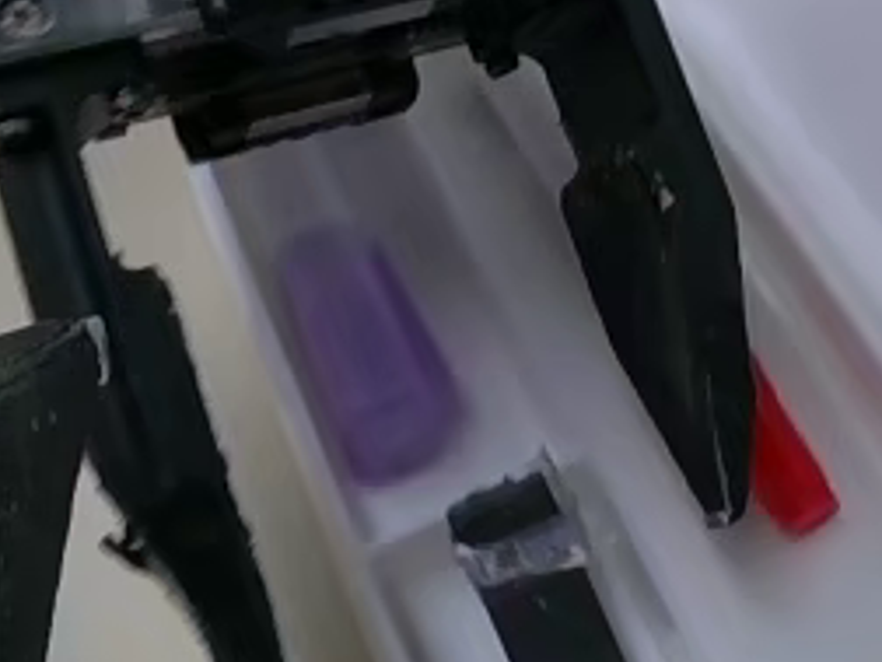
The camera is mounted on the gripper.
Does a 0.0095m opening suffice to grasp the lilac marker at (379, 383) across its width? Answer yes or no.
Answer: No.
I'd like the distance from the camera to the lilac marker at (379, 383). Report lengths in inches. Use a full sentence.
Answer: The lilac marker at (379, 383) has a depth from the camera of 8.8in.
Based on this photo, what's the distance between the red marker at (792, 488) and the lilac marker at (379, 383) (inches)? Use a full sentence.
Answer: The lilac marker at (379, 383) lies at a distance from the red marker at (792, 488) of about 2.6in.
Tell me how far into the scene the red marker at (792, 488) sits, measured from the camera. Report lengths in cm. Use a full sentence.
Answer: The red marker at (792, 488) appears at a camera distance of 20.4cm.
